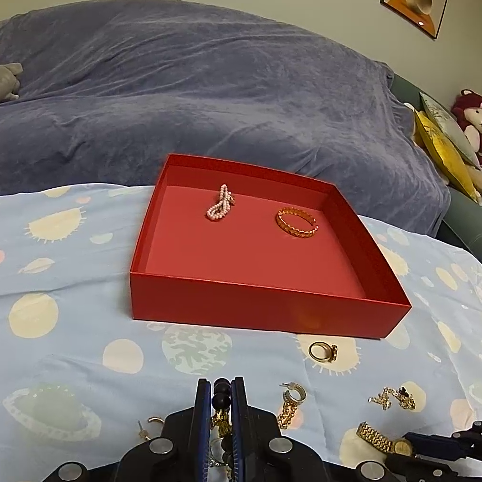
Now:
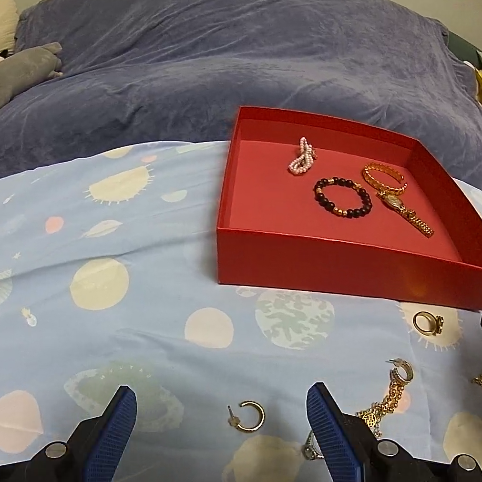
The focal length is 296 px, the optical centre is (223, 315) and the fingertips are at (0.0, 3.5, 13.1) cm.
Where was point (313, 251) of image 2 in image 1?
[214, 292]
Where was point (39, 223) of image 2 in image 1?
out of view
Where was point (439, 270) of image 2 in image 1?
[335, 305]
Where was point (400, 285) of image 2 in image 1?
[297, 319]
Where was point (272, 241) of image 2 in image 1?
[177, 284]
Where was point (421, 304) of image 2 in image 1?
[318, 335]
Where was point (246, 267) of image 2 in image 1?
[156, 305]
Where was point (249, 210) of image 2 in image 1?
[164, 254]
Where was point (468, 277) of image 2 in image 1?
[365, 310]
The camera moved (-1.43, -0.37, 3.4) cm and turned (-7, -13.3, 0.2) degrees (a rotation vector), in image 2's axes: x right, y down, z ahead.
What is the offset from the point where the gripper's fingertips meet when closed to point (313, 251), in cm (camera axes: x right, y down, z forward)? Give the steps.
Match in image 1: (214, 292)
Lens distortion: too large to triangulate
Depth by eye ~ 16.3 cm
Right of the camera ~ 5.2 cm
Down from the camera ~ -3.8 cm
From the fingertips = (right, down, depth) - fingertips = (5.2, -3.8, 16.3) - (0.0, 3.5, 13.1) = (5.2, -7.3, 3.2) cm
If I closed now, would that point be between the fingertips? no
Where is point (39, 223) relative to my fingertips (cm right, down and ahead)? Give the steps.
Match in image 1: out of view, so can't triangulate
Depth by eye ~ 23.7 cm
Right of the camera ~ -17.8 cm
Down from the camera ~ -8.9 cm
From the fingertips = (right, down, depth) - fingertips = (-17.8, -8.9, 23.7) - (0.0, 3.5, 13.1) = (-17.8, -12.4, 10.6) cm
If I closed now, would that point be between the fingertips? no
